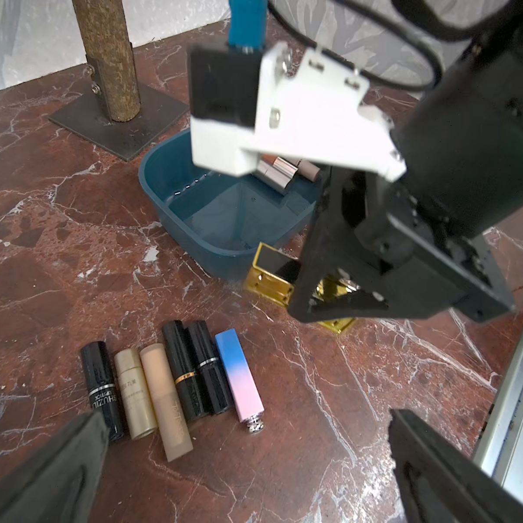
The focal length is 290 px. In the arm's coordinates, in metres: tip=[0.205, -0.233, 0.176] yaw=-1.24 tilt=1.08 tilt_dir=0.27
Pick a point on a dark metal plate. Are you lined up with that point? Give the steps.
Dark metal plate: at (120, 137)
Where the gripper would land, going straight down: (220, 455)
Offset right in the picture ≈ -0.155 m
Offset up in the picture ≈ 0.349 m
Picture right, in the arm's axes = (cos(yaw), sin(yaw)) = (cos(-1.24), sin(-1.24)) = (0.325, -0.946)
Picture up, in the arm's axes = (-sin(yaw), cos(yaw)) = (0.946, 0.325)
Move = offset right × picture right + offset up × picture up = -0.155 × (0.325, -0.946) + 0.349 × (0.946, 0.325) = (0.280, 0.260) m
Goal = tip + move = (0.205, -0.233) + (0.280, 0.260) = (0.485, 0.027) m
Length of the move = √(0.280² + 0.260²) = 0.382 m
Lined up (within 0.02 m)? 0.382 ≥ 0.02, so no
